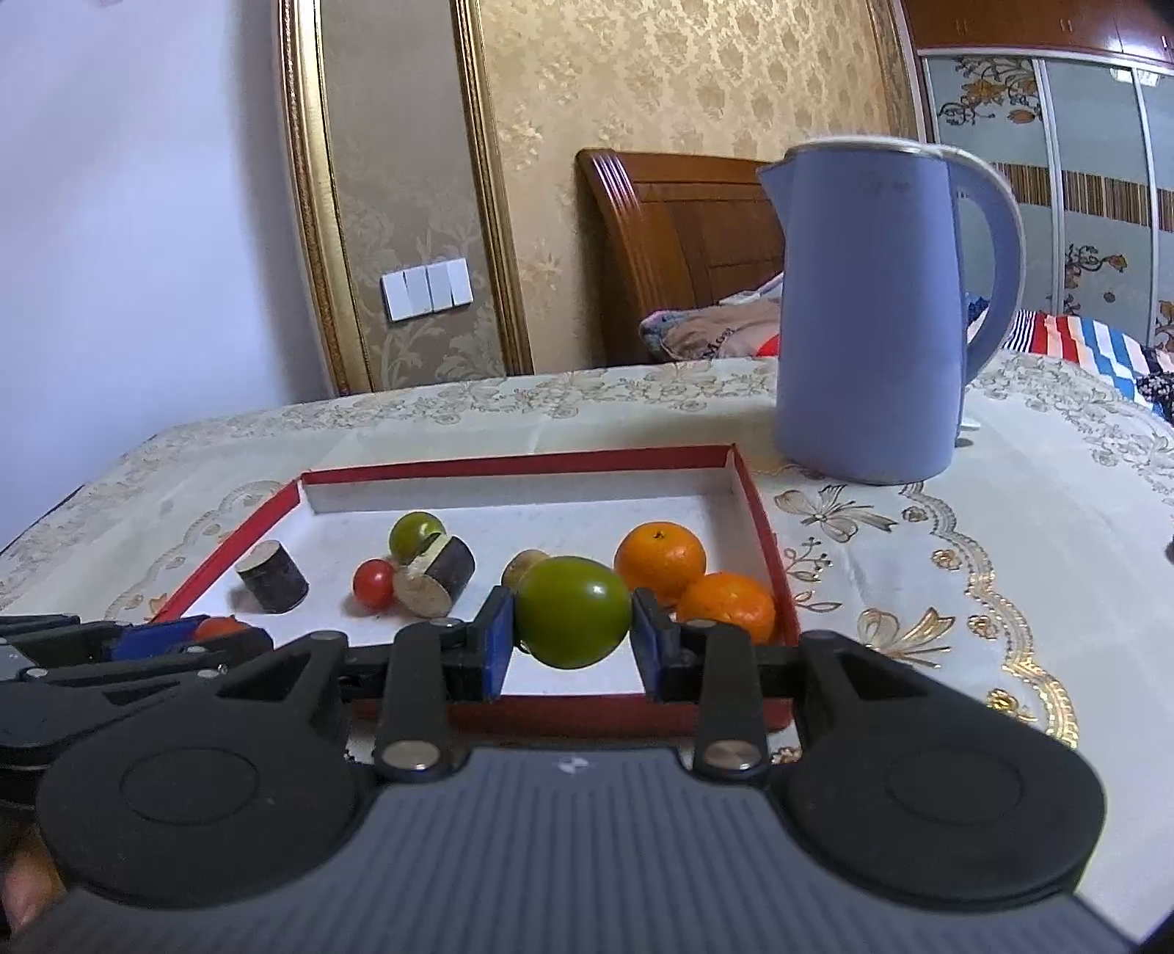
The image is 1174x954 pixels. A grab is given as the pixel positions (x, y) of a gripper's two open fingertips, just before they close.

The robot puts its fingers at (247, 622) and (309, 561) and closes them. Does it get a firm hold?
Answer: Yes

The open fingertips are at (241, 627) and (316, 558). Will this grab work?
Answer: Yes

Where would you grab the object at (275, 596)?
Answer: [[236, 609], [316, 569]]

